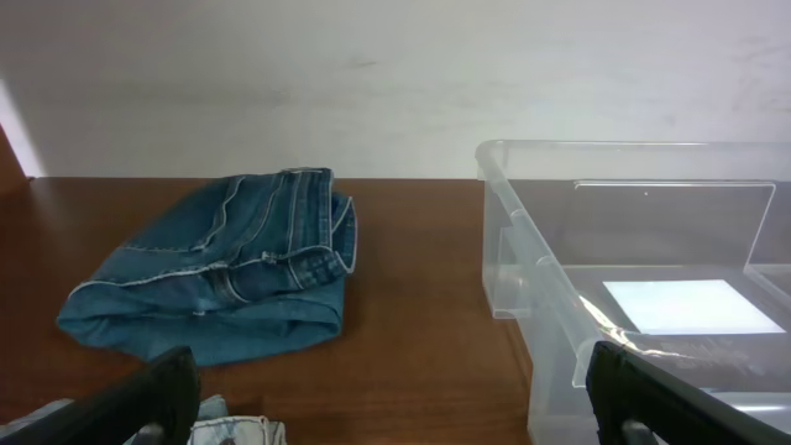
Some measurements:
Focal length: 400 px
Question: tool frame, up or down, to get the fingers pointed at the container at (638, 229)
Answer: down

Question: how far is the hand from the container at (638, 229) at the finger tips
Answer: around 39.0cm

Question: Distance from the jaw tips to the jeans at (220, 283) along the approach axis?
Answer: around 17.7cm

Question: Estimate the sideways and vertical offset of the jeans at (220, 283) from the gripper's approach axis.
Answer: left: 13.2cm; down: 10.0cm

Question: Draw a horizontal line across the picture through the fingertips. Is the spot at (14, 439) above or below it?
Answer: below

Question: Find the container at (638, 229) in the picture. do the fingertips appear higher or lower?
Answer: lower

